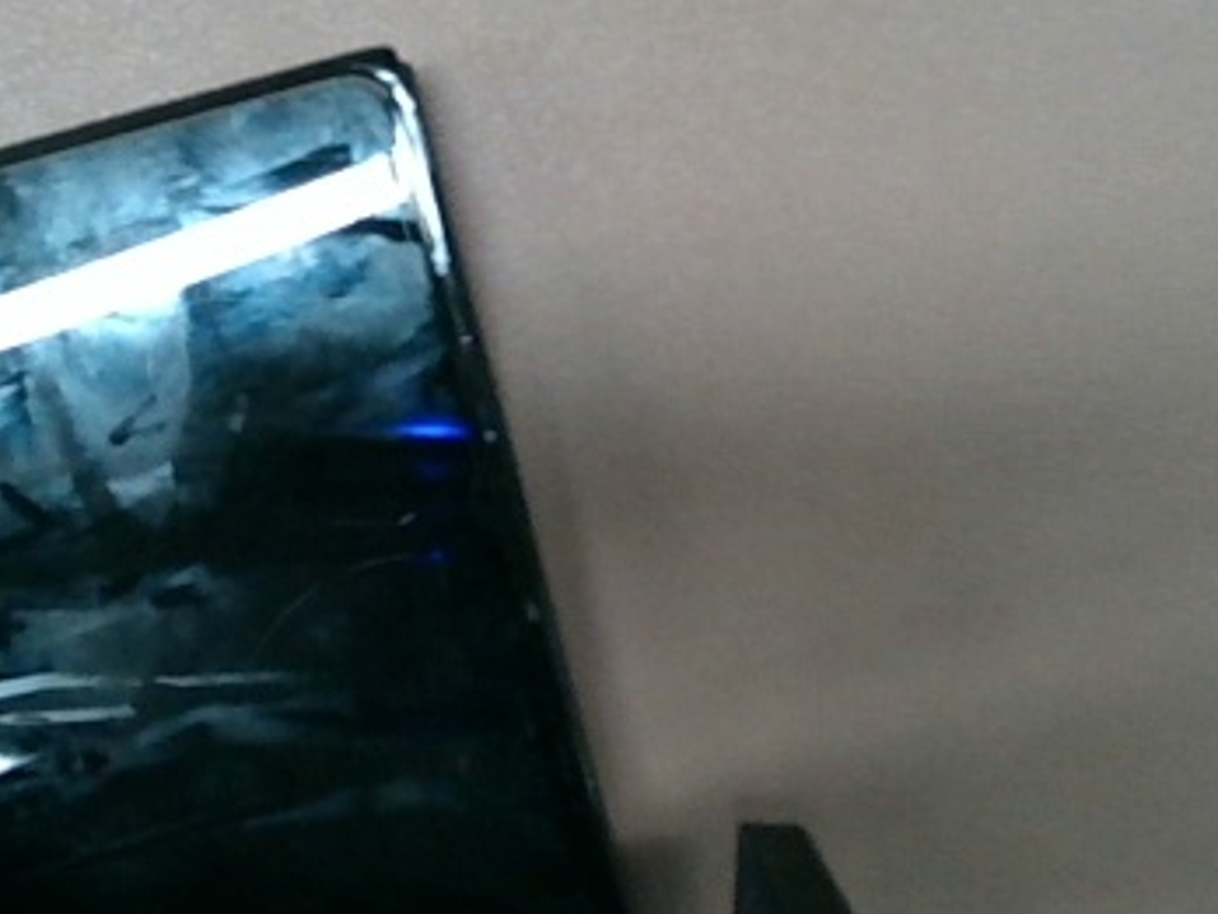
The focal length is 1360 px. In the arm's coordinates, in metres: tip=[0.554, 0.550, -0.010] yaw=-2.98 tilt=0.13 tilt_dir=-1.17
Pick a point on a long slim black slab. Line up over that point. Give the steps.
Long slim black slab: pixel (222, 674)
Going straight down, the gripper lands at: (350, 855)
Error right in the picture ≈ -0.012 m
Error up in the picture ≈ 0.026 m
Picture right, in the arm's axes = (cos(yaw), sin(yaw)) = (cos(-2.98), sin(-2.98)) = (-0.987, -0.161)
Picture up, in the arm's axes = (-sin(yaw), cos(yaw)) = (0.161, -0.987)
Move = error right × picture right + error up × picture up = -0.012 × (-0.987, -0.161) + 0.026 × (0.161, -0.987) = (0.016, -0.024) m
Target = tip + move = (0.554, 0.550) + (0.016, -0.024) = (0.570, 0.526) m
Distance to move = √(0.016² + (-0.024)²) = 0.029 m
Lined up before the move (within 0.02 m)? 0.029 ≥ 0.02, so no
